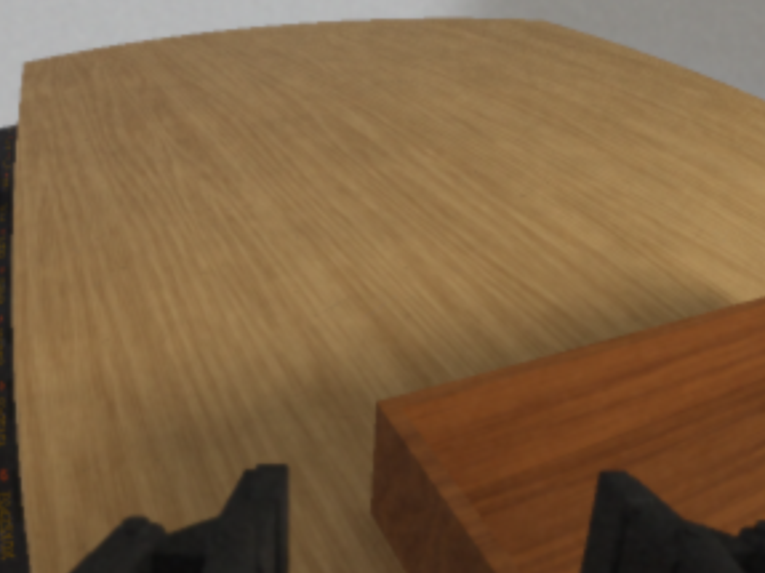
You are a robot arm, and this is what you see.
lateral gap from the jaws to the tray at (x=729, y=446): 14.0 centimetres to the right
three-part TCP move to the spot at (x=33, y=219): 22.7 centimetres to the left; 5.5 centimetres up; 32.0 centimetres forward
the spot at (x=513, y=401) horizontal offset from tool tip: 3.6 centimetres to the right
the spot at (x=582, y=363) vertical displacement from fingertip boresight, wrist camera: 1.1 centimetres up
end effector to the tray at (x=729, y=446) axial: 11.4 centimetres
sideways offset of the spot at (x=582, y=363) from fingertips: 6.1 centimetres to the right
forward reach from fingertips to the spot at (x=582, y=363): 9.3 centimetres
